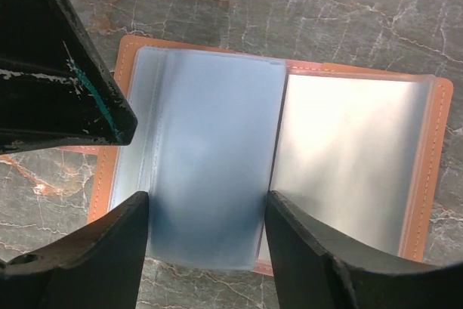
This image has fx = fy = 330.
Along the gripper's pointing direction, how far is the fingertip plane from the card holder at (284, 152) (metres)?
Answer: 0.015 metres in the pointing direction.
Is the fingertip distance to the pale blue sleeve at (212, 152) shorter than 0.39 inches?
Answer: No.
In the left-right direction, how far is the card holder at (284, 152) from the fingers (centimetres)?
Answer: 3.5 centimetres to the right to line up with the card holder at (284, 152).
